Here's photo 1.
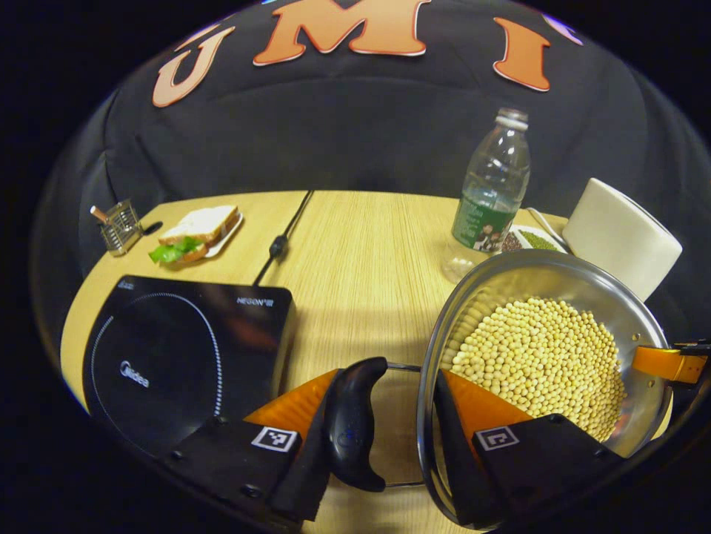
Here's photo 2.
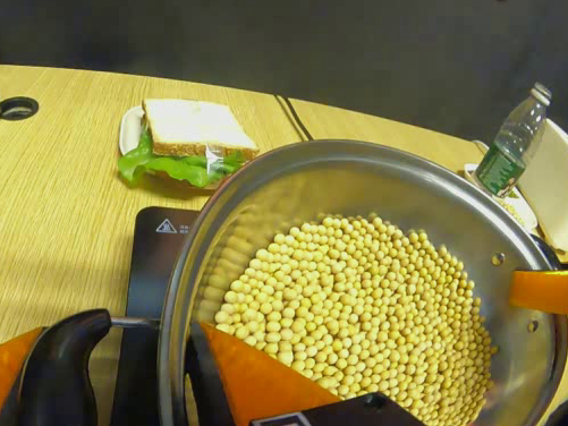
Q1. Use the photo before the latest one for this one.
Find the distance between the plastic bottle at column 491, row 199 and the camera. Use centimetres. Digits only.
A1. 18.9

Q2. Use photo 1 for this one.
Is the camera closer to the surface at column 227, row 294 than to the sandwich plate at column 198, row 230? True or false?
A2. true

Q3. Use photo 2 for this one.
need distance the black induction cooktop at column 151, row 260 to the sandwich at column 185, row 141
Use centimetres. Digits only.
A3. 16.0

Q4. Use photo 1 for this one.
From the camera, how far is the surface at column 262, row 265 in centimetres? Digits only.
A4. 29.5

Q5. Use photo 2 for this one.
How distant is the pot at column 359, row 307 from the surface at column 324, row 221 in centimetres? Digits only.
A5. 7.1

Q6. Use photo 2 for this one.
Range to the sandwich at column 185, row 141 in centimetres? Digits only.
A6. 31.6

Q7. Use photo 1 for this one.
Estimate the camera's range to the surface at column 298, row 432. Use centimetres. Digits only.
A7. 7.1

